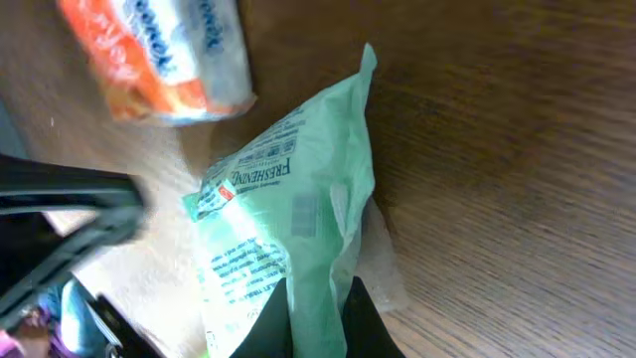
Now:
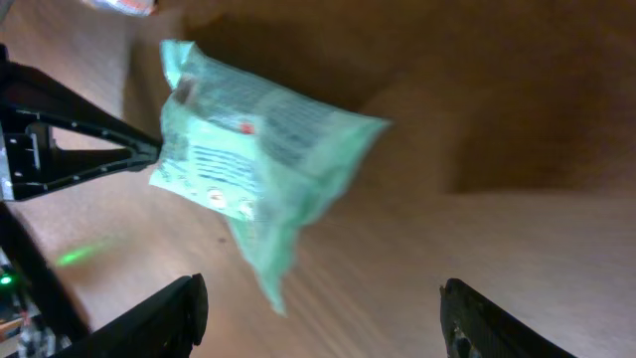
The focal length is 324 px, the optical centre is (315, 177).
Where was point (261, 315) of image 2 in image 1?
out of view
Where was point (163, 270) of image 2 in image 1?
out of view
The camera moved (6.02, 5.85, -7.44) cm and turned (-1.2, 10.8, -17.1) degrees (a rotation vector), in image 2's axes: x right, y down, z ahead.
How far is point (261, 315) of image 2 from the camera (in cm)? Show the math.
In image 1: out of view, so can't triangulate
Estimated depth ≈ 19.8 cm
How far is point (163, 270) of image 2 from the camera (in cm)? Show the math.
In image 1: out of view, so can't triangulate
Estimated depth ≈ 25.4 cm
